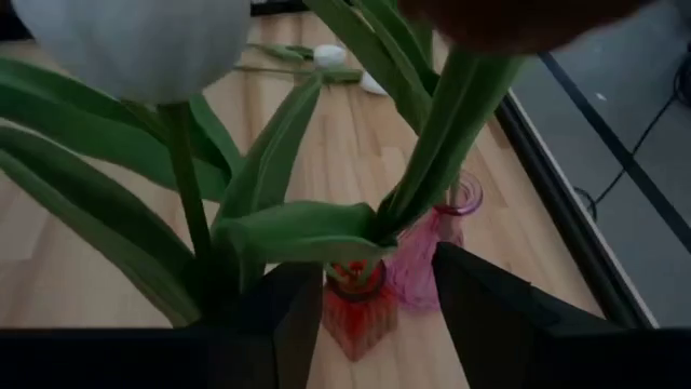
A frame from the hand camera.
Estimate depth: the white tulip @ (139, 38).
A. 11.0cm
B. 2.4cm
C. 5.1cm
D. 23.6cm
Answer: C.
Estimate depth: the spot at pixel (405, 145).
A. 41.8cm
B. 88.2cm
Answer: A.
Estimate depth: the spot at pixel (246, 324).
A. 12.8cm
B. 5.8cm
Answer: B.
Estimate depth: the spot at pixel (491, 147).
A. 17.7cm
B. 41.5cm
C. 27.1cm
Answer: B.
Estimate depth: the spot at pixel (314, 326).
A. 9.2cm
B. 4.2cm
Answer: A.
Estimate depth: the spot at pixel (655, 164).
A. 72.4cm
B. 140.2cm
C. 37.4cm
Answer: B.
